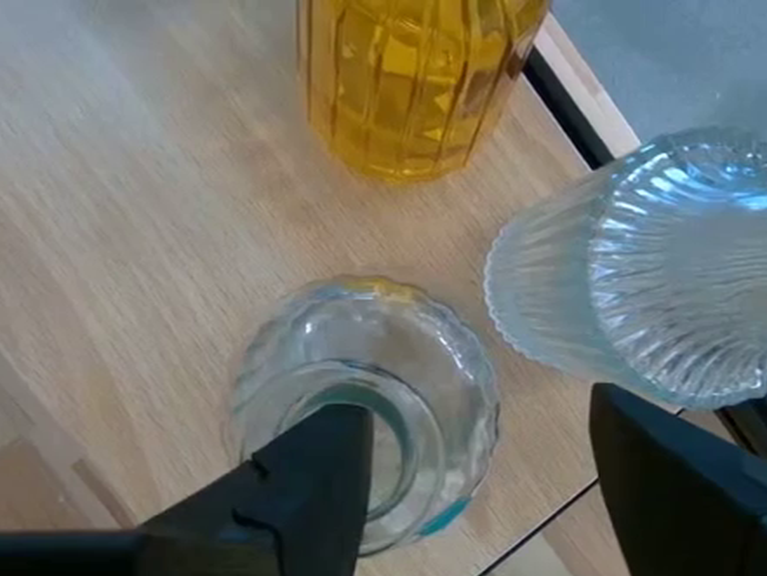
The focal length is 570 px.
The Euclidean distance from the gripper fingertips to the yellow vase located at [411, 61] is 7 centimeters.
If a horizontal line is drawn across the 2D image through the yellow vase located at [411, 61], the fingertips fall below it.
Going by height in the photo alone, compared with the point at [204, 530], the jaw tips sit higher.
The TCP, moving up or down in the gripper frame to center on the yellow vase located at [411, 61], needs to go 6 centimeters up.
